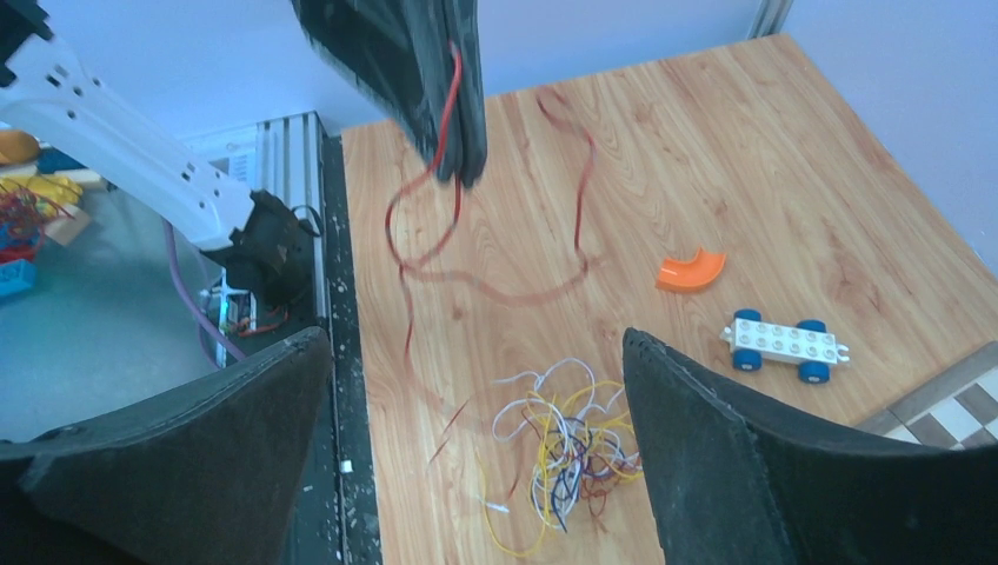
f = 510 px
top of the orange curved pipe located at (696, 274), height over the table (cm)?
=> 1.6 cm
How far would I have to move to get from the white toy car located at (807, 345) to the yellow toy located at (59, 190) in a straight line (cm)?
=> 95.6 cm
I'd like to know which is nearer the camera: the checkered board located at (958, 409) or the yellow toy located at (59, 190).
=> the checkered board
